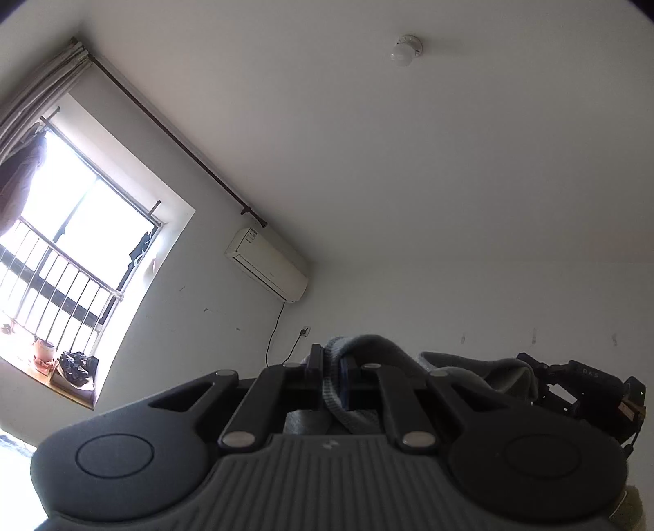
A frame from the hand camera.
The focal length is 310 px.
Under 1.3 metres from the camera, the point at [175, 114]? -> no
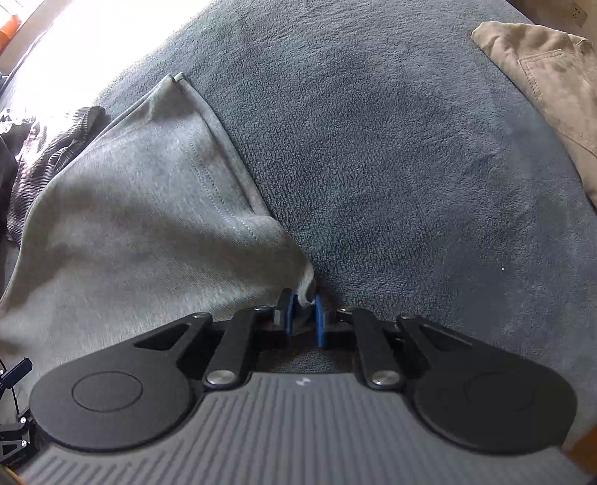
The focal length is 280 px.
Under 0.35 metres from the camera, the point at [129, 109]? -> yes
